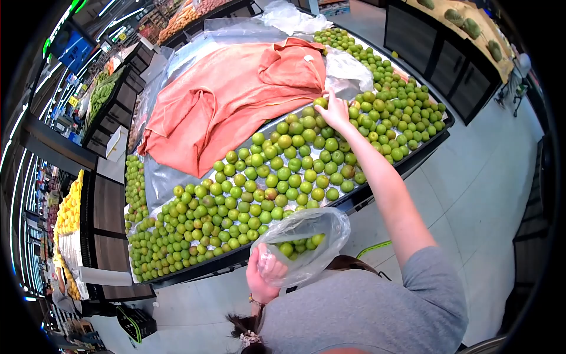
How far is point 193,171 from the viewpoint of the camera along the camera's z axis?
0.55 meters

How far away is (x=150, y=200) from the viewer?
1.986 ft

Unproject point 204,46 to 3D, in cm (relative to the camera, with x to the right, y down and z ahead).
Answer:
(-28.7, -50.9, 52.7)

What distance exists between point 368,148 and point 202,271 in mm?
700

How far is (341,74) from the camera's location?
0.50 metres

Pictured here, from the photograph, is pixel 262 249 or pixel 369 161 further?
pixel 369 161

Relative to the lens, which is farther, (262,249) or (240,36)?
(240,36)

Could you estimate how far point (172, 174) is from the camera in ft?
1.95

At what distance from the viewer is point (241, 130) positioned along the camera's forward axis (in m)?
0.56

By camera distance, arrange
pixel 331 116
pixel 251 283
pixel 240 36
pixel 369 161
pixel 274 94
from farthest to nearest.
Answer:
1. pixel 240 36
2. pixel 274 94
3. pixel 331 116
4. pixel 369 161
5. pixel 251 283

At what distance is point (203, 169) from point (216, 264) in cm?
35.5

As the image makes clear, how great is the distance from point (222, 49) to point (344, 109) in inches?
19.04

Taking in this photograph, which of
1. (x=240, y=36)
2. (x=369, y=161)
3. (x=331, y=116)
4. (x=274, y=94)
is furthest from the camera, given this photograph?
(x=240, y=36)

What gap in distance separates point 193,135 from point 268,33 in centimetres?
62.7

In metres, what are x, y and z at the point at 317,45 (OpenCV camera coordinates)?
(0.175, -0.595, 0.646)

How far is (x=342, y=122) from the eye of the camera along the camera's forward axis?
0.42 meters

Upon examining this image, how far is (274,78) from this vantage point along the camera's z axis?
1.695 ft

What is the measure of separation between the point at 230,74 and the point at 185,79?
0.18 m

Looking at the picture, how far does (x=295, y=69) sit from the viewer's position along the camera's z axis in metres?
0.53

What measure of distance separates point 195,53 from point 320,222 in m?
0.74

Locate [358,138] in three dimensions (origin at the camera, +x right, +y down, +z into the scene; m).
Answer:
(0.181, -0.089, 0.382)

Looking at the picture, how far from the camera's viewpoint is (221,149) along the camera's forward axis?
563 mm
